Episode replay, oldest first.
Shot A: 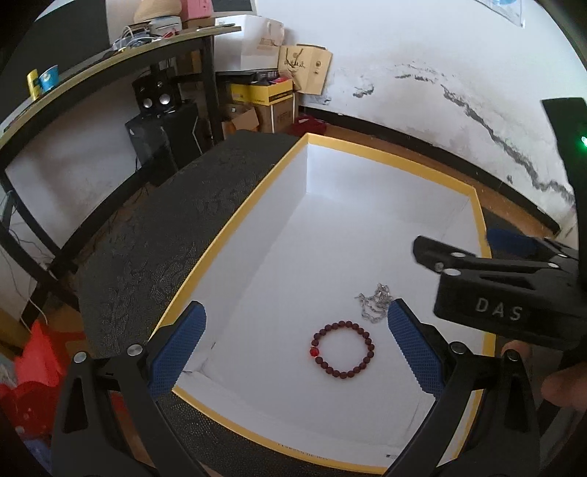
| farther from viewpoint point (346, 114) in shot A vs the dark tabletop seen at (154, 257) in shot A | point (346, 114) in shot A |
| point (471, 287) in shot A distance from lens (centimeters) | 7.0 |
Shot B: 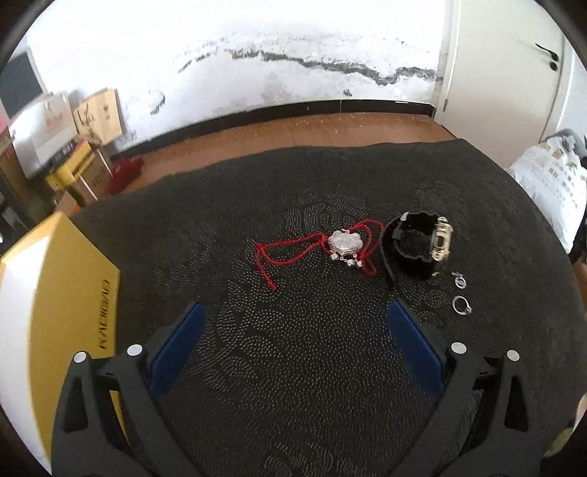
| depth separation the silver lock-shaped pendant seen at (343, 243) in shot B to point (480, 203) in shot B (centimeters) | 3.7 |
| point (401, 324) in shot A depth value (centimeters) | 9.2 |
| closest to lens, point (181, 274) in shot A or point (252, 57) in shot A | point (181, 274) in shot A |
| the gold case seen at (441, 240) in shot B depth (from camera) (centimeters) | 16.1 |
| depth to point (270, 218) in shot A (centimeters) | 25.7 |
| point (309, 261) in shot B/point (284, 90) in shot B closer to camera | point (309, 261) in shot B |
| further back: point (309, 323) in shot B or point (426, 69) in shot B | point (426, 69) in shot B |
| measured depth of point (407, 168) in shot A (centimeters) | 25.1 |
